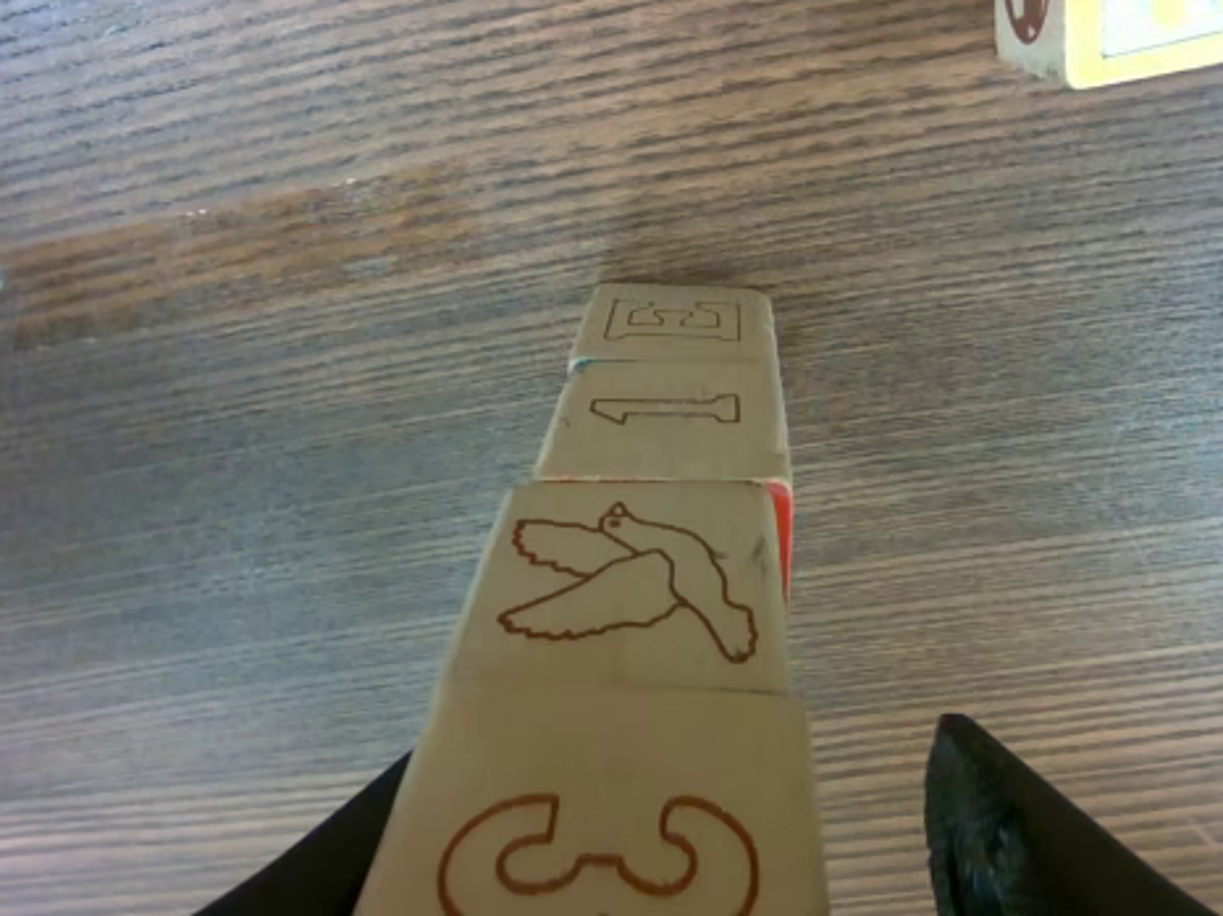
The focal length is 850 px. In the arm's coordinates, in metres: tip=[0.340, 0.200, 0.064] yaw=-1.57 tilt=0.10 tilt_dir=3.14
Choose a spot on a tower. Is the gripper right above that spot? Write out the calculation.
Tower: pixel (646, 602)
Where the gripper would land: (715, 425)
Error right in the picture: about -0.005 m
Error up in the picture: about 0.025 m, after correcting for the viewing angle (in raw pixels, the point is below the landing spot)
Picture right, in the arm's axes = (cos(yaw), sin(yaw)) = (cos(-1.57), sin(-1.57)) = (0.001, -1.000)
Picture up, in the arm's axes = (-sin(yaw), cos(yaw)) = (1.000, 0.001)
Move = error right * picture right + error up * picture up = -0.005 * (0.001, -1.000) + 0.025 * (1.000, 0.001) = (0.025, 0.005) m
Goal = tip + move = (0.340, 0.200) + (0.025, 0.005) = (0.365, 0.205) m
Distance to move = sqrt(0.025^2 + 0.005^2) = 0.025 m
Lined up (within 0.02 m)? 0.025 >= 0.02, so no
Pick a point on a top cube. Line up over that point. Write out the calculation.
Top cube: pixel (631, 825)
Where the gripper would land: (715, 425)
Error right in the picture: about -0.005 m
Error up in the picture: about 0.025 m, after correcting for the viewing angle (in raw pixels, the point is below the landing spot)
Picture right, in the arm's axes = (cos(yaw), sin(yaw)) = (cos(-1.57), sin(-1.57)) = (0.001, -1.000)
Picture up, in the arm's axes = (-sin(yaw), cos(yaw)) = (1.000, 0.001)
Move = error right * picture right + error up * picture up = -0.005 * (0.001, -1.000) + 0.025 * (1.000, 0.001) = (0.025, 0.005) m
Goal = tip + move = (0.340, 0.200) + (0.025, 0.005) = (0.365, 0.205) m
Distance to move = sqrt(0.025^2 + 0.005^2) = 0.025 m
Lined up already (within 0.02 m)? 0.025 >= 0.02, so no
